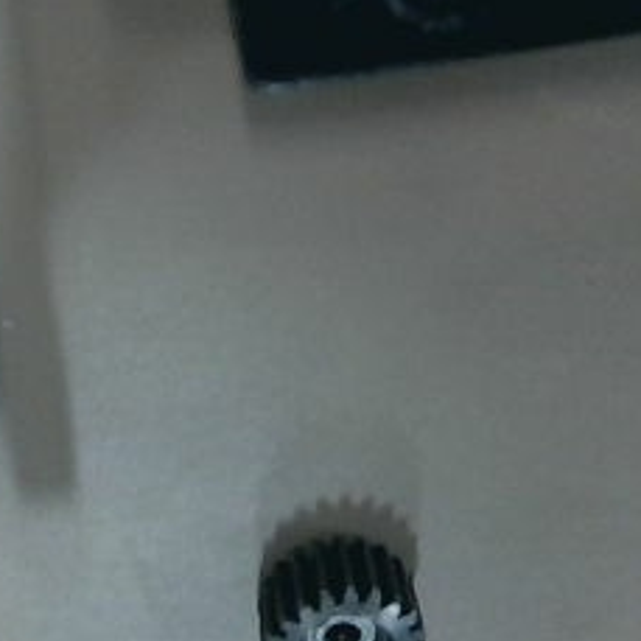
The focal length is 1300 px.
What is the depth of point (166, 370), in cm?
16.1
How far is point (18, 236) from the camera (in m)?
0.150
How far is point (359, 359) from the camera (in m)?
0.163
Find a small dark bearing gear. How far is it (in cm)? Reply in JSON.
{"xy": [345, 639], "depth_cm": 17.0}
